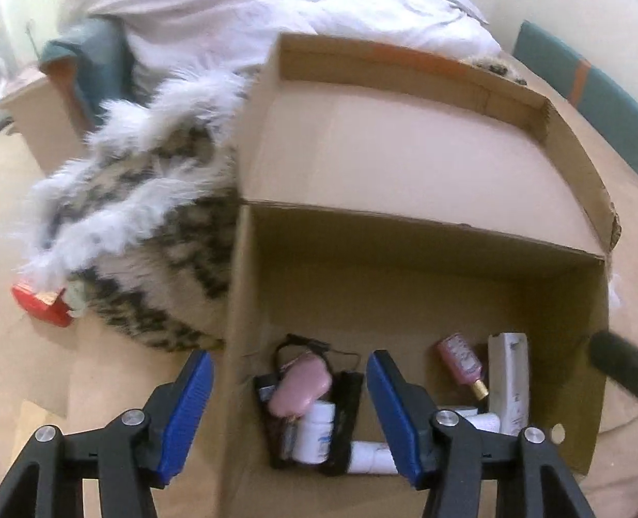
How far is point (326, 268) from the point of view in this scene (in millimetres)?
265

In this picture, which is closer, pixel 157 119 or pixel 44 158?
pixel 157 119

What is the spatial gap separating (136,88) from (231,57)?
0.537 ft

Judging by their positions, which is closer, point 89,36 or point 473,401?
point 473,401

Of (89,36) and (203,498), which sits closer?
(203,498)

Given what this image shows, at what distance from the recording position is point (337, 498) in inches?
7.90

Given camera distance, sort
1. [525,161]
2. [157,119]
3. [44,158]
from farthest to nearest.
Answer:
1. [44,158]
2. [525,161]
3. [157,119]

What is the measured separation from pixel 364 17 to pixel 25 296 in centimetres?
123.3

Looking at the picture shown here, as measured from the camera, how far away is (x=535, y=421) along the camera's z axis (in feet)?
0.76

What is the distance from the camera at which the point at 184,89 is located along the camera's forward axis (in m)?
0.20

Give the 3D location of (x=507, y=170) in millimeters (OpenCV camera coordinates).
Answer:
(152, -72, 217)

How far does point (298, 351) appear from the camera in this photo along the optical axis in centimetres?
24.7

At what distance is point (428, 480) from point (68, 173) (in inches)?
14.85

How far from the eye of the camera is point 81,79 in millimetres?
284

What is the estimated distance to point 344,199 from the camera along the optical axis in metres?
0.17

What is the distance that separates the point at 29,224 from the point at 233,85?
0.861ft

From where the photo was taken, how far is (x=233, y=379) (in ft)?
0.49

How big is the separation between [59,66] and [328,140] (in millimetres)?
377

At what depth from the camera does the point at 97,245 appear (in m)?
0.21

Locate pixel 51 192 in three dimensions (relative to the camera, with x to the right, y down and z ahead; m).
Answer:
(-0.273, -0.073, 0.237)

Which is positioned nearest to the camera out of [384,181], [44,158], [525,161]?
[384,181]

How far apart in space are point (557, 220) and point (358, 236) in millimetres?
159

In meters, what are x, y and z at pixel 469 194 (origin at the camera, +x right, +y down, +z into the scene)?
(0.099, -0.042, 0.188)
